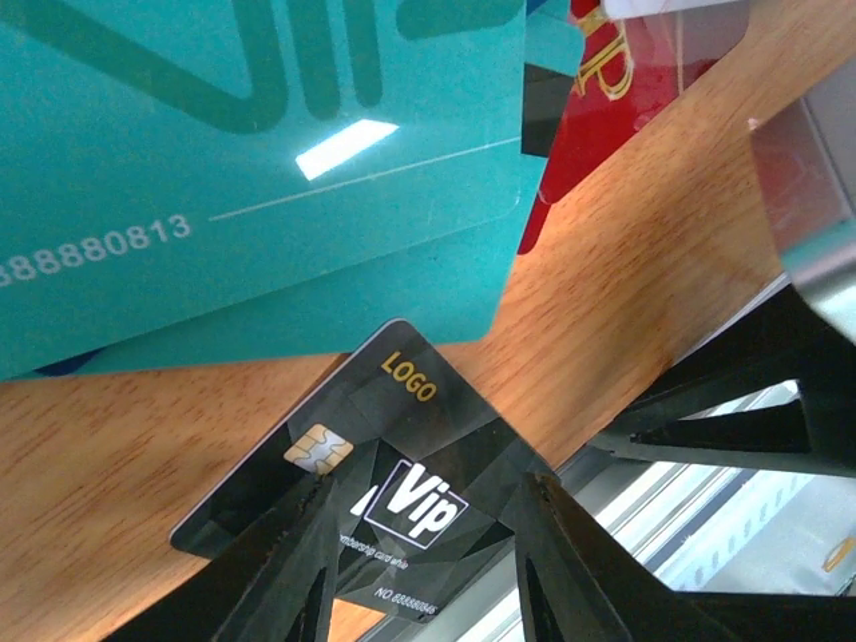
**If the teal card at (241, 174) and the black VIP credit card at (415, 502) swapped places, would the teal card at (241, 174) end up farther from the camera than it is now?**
yes

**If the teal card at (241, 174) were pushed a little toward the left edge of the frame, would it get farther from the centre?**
yes

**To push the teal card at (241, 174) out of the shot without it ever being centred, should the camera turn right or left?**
right

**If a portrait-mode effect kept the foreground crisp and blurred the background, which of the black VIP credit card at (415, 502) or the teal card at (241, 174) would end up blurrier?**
the black VIP credit card

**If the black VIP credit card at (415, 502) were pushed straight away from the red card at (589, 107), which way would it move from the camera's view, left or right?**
left

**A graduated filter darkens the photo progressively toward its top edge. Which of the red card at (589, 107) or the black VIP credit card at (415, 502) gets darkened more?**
the red card

